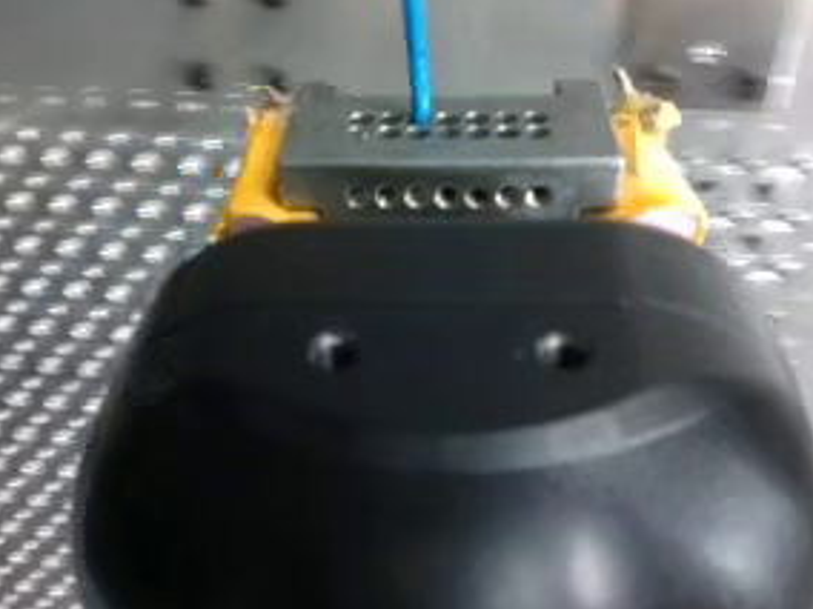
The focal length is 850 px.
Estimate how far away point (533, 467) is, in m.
0.081
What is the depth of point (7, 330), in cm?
40.1
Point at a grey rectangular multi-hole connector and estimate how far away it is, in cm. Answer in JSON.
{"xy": [513, 155], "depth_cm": 14.0}
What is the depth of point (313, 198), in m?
0.144
